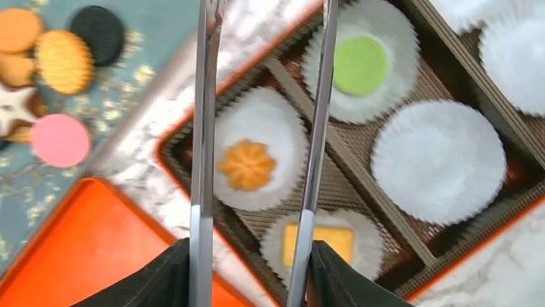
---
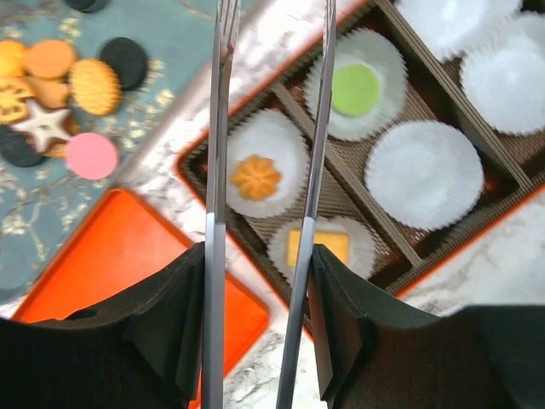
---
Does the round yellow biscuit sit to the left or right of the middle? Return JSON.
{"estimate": "left"}
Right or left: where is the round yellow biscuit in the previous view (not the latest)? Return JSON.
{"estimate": "left"}
